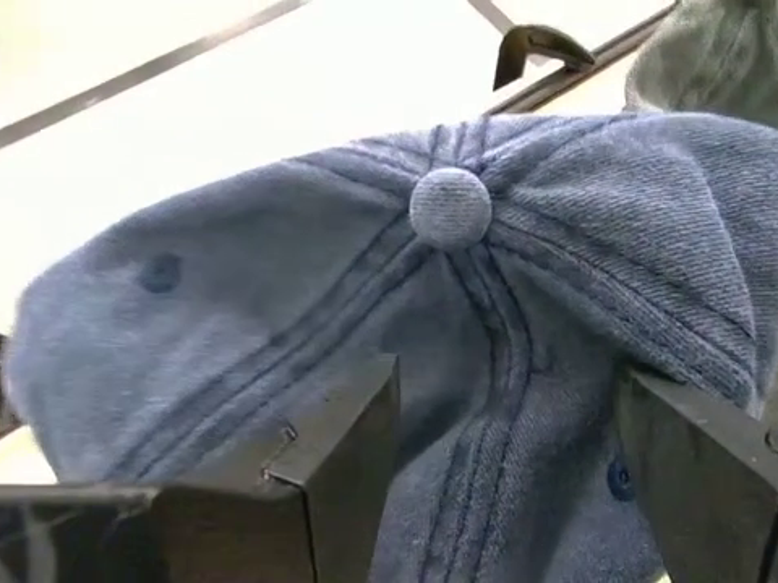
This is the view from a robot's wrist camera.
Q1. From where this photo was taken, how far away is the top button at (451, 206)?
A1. 10.5 centimeters

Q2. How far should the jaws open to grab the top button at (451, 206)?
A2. 1.7 centimeters

